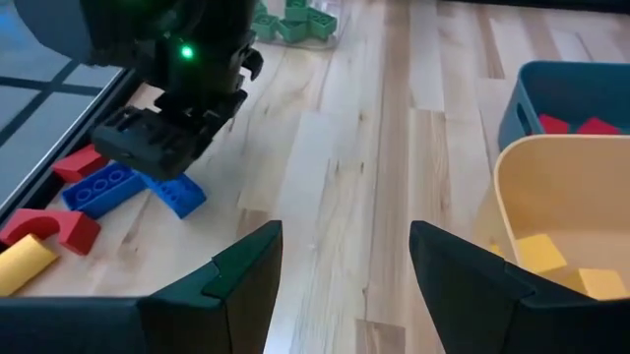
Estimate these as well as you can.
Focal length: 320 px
Q: What lateral and vertical jog brings the TCP onto the line toward the yellow cylinder?
A: right by 25.0cm / up by 9.3cm
B: left by 25.0cm / up by 9.3cm
C: right by 25.0cm / down by 9.3cm
D: left by 25.0cm / down by 9.3cm
A: D
Q: Is the small blue block seen at x=114, y=183 to the gripper's left or to its right?
A: right
B: left
A: B
Q: how far left or right do the fingers have to go to be in line with the red arch block seen at x=42, y=222
A: left by 25.7cm
B: right by 25.7cm
A: A
Q: Still short of the yellow cylinder after the jaws advance 30cm straight ahead?
A: Yes
B: No
A: B
Q: Teleop check — nudging the hand 8.8cm forward, would it still be short of the small blue block seen at x=114, y=183?
A: Yes
B: No
A: A
